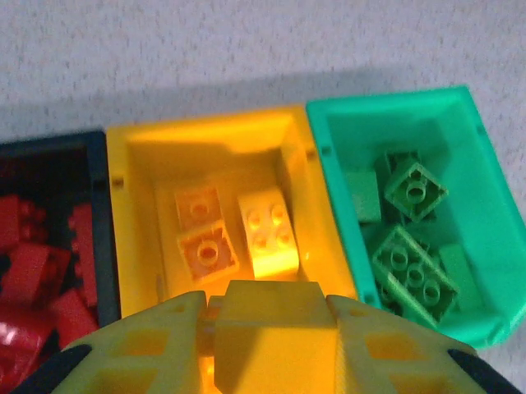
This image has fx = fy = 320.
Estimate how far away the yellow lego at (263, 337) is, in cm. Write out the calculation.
True span ~ 2.8 cm
Edge pixels: (214, 337), (337, 337)
Span in the image = 337 - 214 = 123 px
Distance from the camera = focal length * true span / span in the image = 320 * 2.8 / 123 = 7.3 cm
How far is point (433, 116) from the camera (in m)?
0.237
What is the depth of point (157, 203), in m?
0.248
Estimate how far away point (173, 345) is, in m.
0.066
